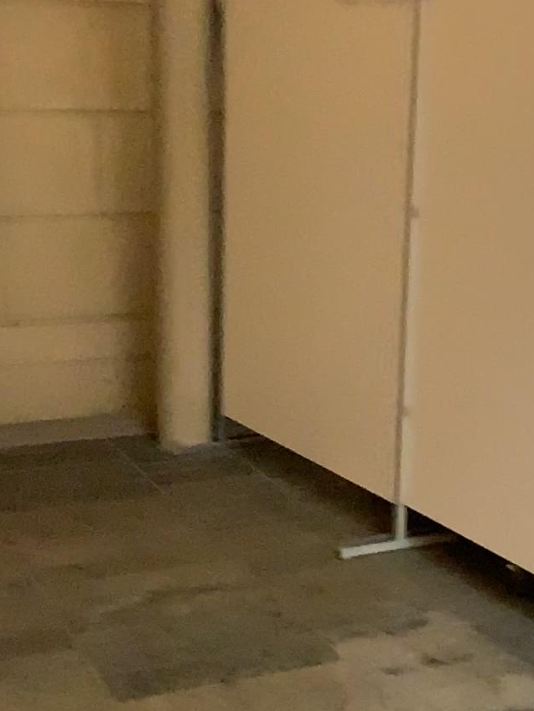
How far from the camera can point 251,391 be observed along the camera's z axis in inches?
194

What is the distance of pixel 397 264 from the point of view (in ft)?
13.2

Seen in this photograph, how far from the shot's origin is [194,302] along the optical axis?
16.2ft

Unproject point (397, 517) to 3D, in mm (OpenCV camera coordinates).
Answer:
(421, 523, 4305)

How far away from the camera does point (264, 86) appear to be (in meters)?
4.64

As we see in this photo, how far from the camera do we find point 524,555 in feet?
11.8

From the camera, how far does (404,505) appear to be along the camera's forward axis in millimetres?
4159

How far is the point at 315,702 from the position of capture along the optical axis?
3.17 metres

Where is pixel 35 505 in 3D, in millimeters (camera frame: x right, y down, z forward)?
(-769, 500, 4511)

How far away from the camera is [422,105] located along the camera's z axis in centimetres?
384

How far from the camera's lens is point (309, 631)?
357cm
